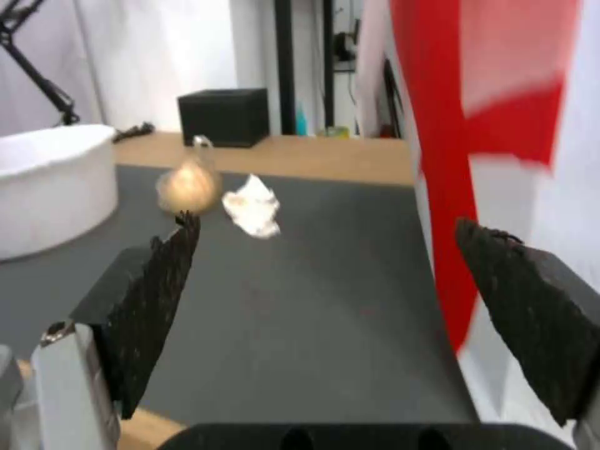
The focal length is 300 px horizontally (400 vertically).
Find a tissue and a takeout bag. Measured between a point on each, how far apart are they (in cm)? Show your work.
Tissue: pixel (252, 207), depth: about 44.4 cm
Takeout bag: pixel (500, 125), depth: about 14.7 cm
Offset across the image: about 16.9 cm
Depth offset = 44.4 - 14.7 = 29.7 cm
Straight-line distance = sqrt(offset across the image^2 + depth offset^2) = sqrt(16.9^2 + 29.7^2) = 34.2 cm
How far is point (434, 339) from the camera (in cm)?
26.7
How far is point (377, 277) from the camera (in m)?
0.34
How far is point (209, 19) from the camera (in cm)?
82.8
